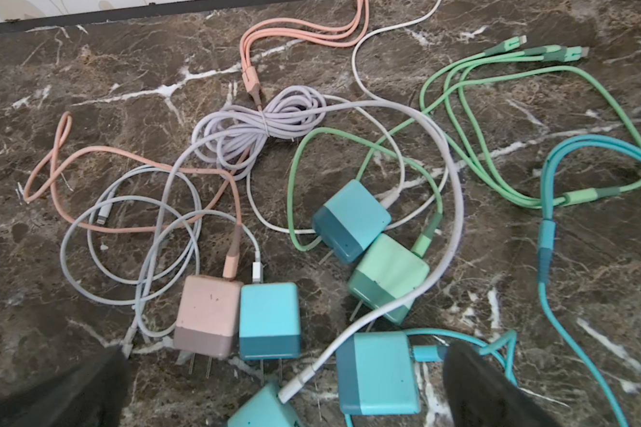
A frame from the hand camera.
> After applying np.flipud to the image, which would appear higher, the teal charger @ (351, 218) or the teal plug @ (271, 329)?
the teal plug
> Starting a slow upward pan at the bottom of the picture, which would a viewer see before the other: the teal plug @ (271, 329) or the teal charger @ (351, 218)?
the teal plug
